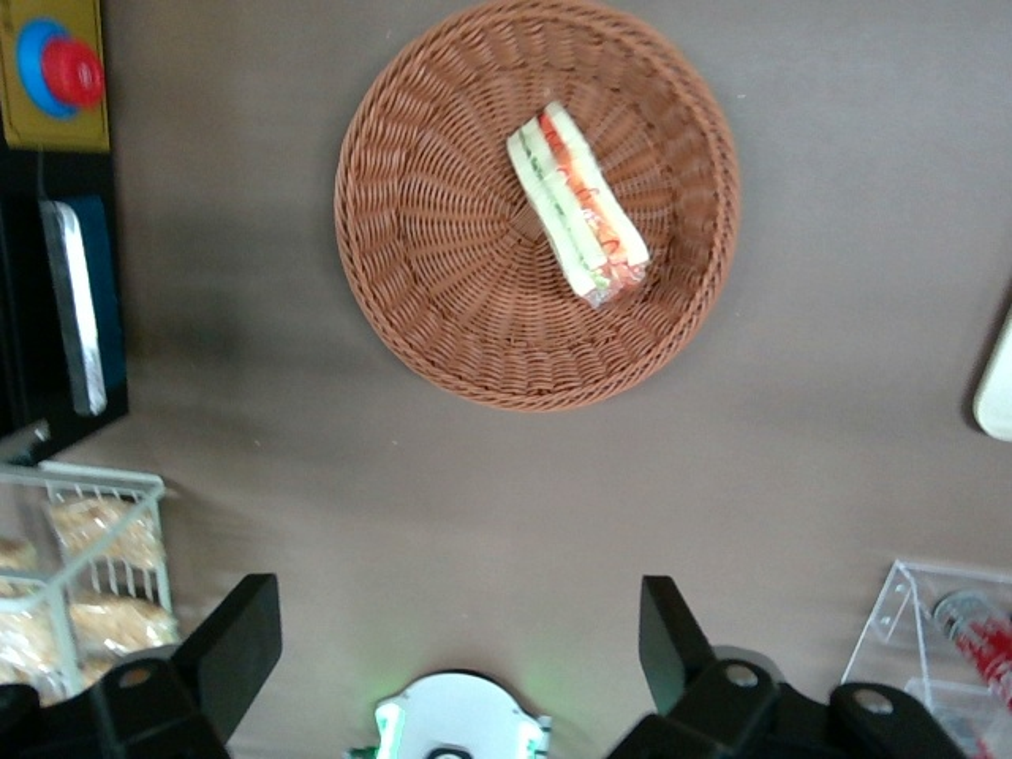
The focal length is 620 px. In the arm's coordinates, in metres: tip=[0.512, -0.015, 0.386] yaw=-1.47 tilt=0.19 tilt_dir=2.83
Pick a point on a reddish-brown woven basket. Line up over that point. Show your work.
Reddish-brown woven basket: at (454, 277)
Going straight down, the gripper lands at: (526, 300)
Gap right in the picture ≈ -0.060 m
Gap up in the picture ≈ 0.019 m
Picture right, in the arm's axes = (cos(yaw), sin(yaw)) = (cos(-1.47), sin(-1.47)) = (0.101, -0.995)
Picture up, in the arm's axes = (-sin(yaw), cos(yaw)) = (0.995, 0.101)
Move = gap right · picture right + gap up · picture up = -0.060 · (0.101, -0.995) + 0.019 · (0.995, 0.101) = (0.013, 0.062) m
New position = tip + move = (0.512, -0.015) + (0.013, 0.062) = (0.525, 0.047) m
Distance to move = √(0.013² + 0.062²) = 0.063 m
Lined up already (within 0.02 m)? 0.063 ≥ 0.02, so no
